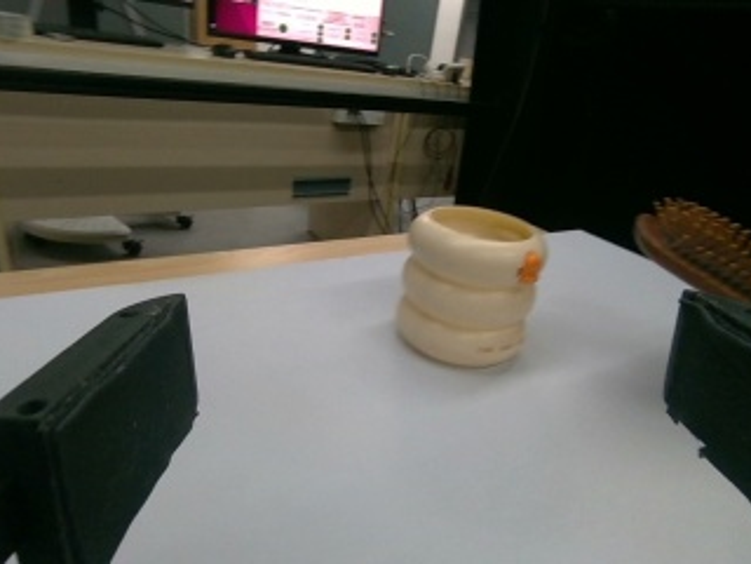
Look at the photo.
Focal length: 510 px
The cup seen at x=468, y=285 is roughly 9.6 cm across.
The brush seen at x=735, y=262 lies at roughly 31.7 cm from the camera.
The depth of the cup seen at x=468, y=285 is 34.9 cm.
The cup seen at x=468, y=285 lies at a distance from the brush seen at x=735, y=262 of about 16.6 cm.
